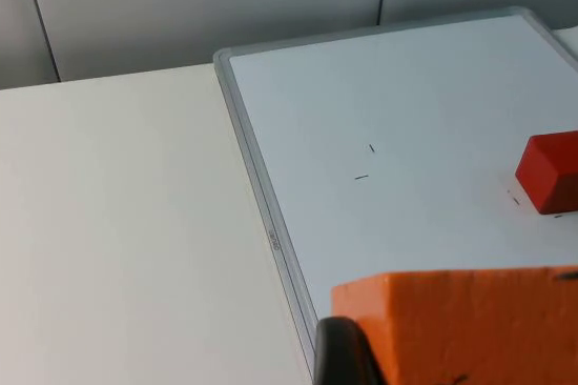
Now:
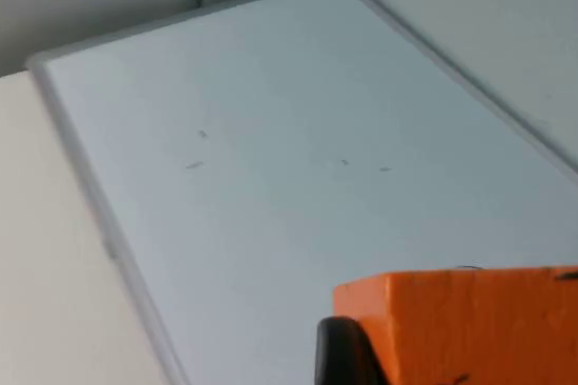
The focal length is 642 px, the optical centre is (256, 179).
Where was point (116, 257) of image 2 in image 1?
[276, 246]
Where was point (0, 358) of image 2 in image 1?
[166, 316]
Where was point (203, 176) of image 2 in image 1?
[365, 186]
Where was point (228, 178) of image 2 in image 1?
[390, 192]
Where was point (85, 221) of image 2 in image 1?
[251, 209]
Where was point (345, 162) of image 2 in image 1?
[511, 197]
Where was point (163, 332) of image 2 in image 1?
[313, 325]
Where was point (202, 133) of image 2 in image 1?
[369, 145]
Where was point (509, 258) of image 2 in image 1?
out of view
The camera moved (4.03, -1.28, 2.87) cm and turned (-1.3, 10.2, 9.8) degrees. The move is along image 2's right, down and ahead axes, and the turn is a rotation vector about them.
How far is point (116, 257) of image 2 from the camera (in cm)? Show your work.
In image 1: (276, 246)
Lens distortion: small
Without the rotation = (276, 246) rotated by (1.3, -10.2, -9.8) degrees = (172, 237)
Shift in x = 172 − 116 = 56 px
Pixels from centre = 172 − 256 = -84 px
Depth = (focal length × move right − pixels from centre × move ahead) / shift = (642 × 4.03 − (-84) × 2.87) / 56 = (2587.26 − (-241.08)) / 56 = 2828.34 / 56 = 50.5 cm
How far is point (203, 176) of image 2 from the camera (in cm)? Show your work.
In image 1: (365, 186)
Lens distortion: small
Without the rotation = (365, 186) rotated by (1.3, -10.2, -9.8) degrees = (249, 163)
Shift in x = 249 − 203 = 46 px
Pixels from centre = 249 − 256 = -7 px
Depth = (focal length × move right − pixels from centre × move ahead) / shift = (642 × 4.03 − (-7) × 2.87) / 46 = (2587.26 − (-20.09)) / 46 = 2607.35 / 46 = 56.7 cm
